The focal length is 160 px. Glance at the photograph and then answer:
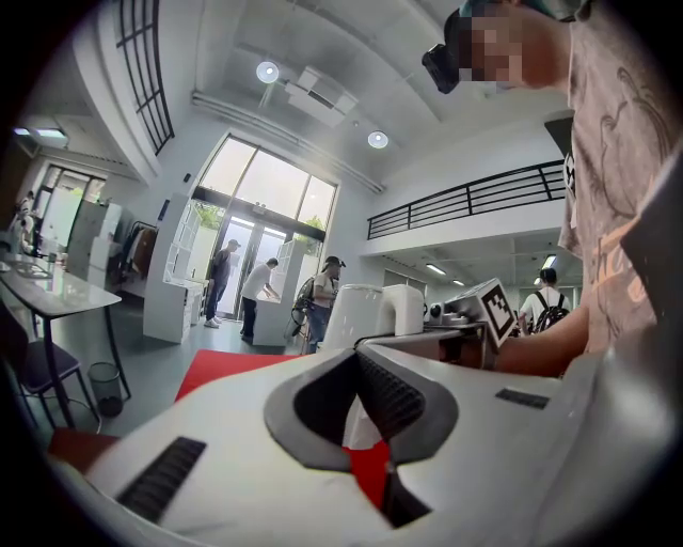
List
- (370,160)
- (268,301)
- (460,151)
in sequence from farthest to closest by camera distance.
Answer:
1. (370,160)
2. (460,151)
3. (268,301)

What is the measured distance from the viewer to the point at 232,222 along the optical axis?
286.3 cm

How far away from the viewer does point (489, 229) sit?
2012mm

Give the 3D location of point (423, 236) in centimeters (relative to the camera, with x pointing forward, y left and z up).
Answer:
(301.4, -151.1, 68.6)

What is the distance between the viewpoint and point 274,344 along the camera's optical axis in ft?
7.09

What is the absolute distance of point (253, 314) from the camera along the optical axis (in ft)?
6.88

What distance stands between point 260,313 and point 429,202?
3761mm

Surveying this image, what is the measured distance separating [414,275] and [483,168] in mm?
3891

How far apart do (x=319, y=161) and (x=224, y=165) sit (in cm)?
222.9

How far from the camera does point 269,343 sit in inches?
83.24

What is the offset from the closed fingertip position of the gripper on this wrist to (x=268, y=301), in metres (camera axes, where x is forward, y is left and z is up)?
(2.065, 1.157, -0.397)

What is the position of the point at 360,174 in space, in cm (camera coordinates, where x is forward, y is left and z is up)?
(396.0, -33.9, 260.0)

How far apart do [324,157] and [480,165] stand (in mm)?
3451

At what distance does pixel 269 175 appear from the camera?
125.25 inches

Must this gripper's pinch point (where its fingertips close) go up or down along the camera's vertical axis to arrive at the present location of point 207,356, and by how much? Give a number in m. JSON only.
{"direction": "down", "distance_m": 0.252}

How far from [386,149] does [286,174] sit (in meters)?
2.73

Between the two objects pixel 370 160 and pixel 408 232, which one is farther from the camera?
pixel 370 160

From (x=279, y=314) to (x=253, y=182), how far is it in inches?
114.57

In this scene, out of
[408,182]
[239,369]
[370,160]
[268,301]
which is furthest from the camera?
[370,160]

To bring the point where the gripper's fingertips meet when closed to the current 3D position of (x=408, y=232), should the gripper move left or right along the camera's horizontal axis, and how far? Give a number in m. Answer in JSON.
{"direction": "right", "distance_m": 1.305}

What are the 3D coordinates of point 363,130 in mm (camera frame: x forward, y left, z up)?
(3248, -391, 3486)

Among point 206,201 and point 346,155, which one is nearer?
point 206,201

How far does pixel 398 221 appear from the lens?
371.1 cm

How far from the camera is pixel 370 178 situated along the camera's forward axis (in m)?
4.17

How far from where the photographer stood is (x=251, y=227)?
10.160 ft

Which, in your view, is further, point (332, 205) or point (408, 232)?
point (332, 205)

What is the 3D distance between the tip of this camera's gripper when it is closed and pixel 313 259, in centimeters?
379.1
